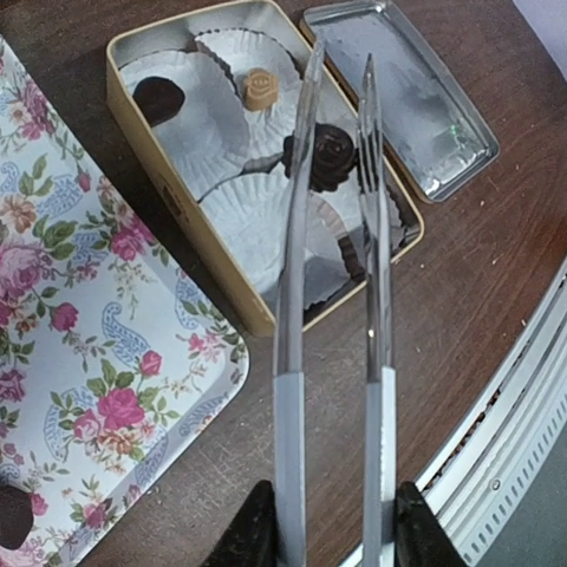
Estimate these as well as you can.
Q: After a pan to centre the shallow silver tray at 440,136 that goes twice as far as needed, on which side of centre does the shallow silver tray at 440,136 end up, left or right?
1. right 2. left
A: 2. left
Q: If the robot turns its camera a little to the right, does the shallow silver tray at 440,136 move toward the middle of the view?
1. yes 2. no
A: 1. yes
